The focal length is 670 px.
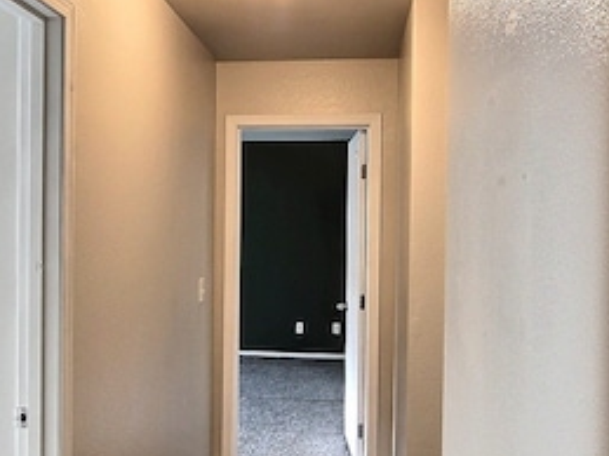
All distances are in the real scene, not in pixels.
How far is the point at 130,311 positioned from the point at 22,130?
851 millimetres

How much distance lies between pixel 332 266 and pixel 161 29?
4711 mm

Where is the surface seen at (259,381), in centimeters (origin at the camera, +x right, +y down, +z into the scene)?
(-43, 142, 621)

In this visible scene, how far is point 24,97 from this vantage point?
1.81 metres

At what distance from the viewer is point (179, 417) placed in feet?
10.3

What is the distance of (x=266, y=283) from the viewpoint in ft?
23.9

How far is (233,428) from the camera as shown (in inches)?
154

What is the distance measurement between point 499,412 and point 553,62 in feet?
1.65

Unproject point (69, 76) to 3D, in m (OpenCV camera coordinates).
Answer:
(-0.66, -0.43, 1.83)

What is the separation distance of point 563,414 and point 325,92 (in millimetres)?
3213

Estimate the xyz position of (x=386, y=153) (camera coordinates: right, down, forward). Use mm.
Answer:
(441, -410, 3732)

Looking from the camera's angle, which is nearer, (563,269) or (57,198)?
(563,269)

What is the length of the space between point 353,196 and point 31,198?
2.66 meters

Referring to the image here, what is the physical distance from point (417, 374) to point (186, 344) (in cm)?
115

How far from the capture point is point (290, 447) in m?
4.46

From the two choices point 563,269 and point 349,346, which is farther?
point 349,346

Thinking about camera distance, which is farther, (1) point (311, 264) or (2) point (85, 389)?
(1) point (311, 264)

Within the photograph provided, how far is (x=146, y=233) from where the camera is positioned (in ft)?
8.65

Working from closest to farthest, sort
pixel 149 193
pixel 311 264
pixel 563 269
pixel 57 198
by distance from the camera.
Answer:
pixel 563 269 → pixel 57 198 → pixel 149 193 → pixel 311 264

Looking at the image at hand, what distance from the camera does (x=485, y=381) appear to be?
1088 mm

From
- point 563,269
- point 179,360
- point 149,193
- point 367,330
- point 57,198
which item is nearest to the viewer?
point 563,269

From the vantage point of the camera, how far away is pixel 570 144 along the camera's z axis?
2.29 feet

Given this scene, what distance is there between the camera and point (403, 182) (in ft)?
10.5
